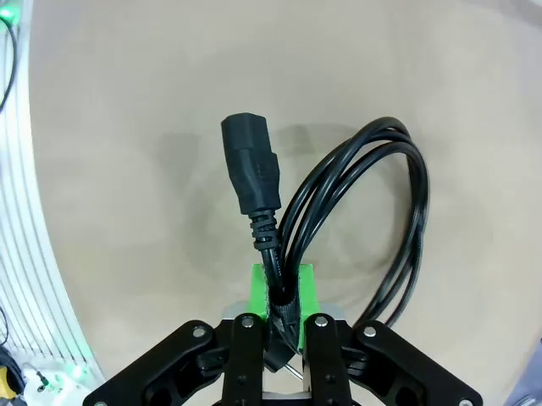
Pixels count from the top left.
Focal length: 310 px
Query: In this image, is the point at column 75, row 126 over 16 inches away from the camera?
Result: No
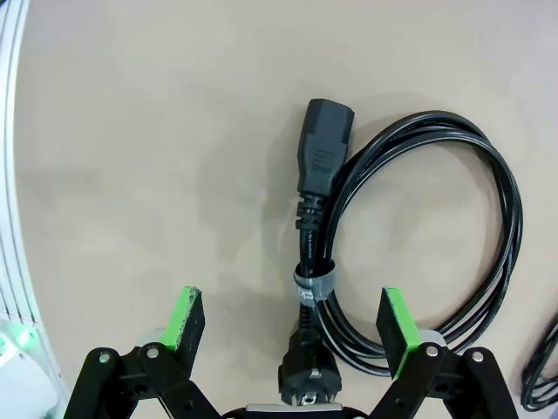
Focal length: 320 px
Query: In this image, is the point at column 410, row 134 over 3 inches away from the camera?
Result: Yes
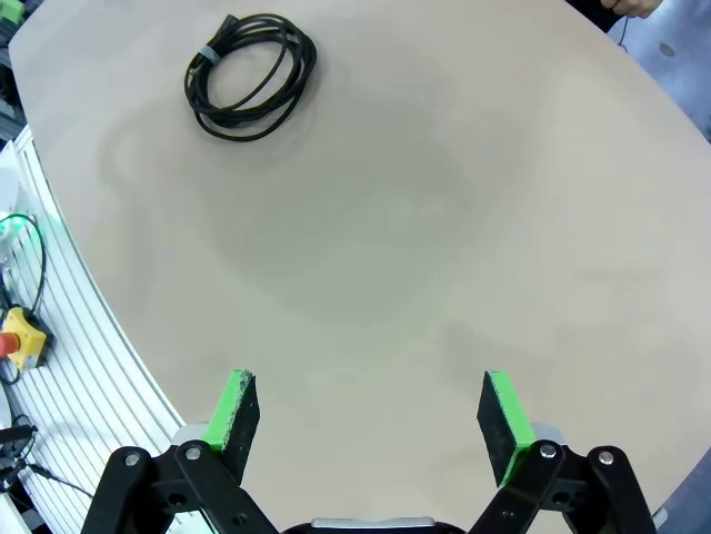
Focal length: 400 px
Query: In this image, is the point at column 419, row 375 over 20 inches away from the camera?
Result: No
